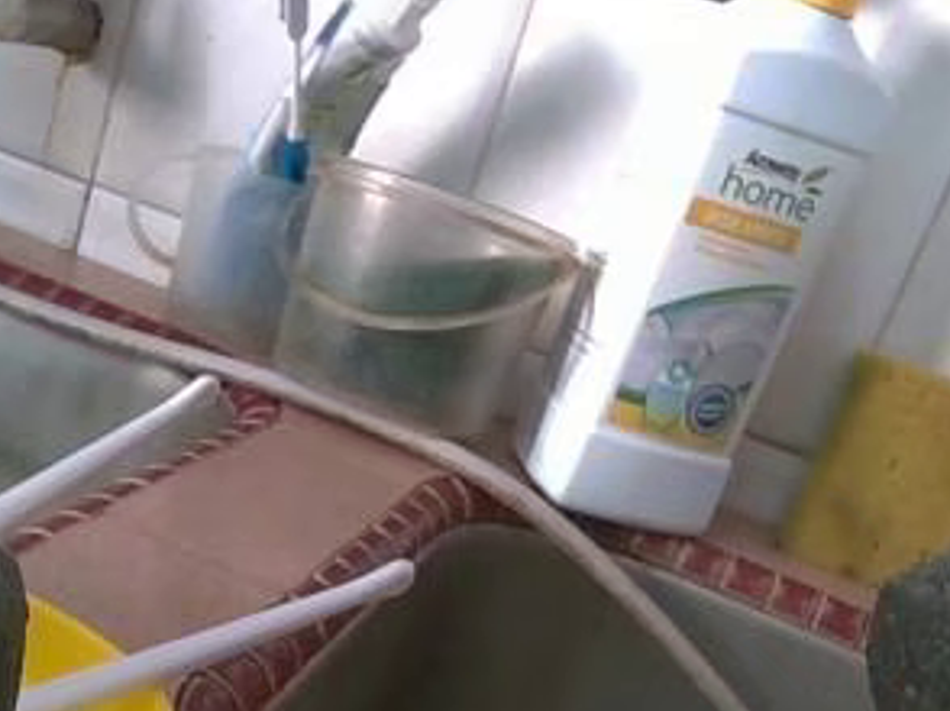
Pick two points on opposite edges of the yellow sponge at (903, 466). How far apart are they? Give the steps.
Physical size ≈ 9.1 cm
Edge pixels: (856, 579), (942, 377)
Size in pixels = sqrt((942 - 856)^2 + (579 - 377)^2) = 220 px
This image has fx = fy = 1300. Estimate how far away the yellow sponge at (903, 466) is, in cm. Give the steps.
Depth = focal length * physical size / size in pixels = 1300 * 9.1 / 220 = 53.8 cm
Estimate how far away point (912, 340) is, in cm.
55.9
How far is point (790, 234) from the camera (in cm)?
48.7
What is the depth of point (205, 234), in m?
0.59
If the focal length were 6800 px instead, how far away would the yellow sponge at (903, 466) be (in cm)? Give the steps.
Depth = focal length * physical size / size in pixels = 6800 * 9.1 / 220 = 281.3 cm
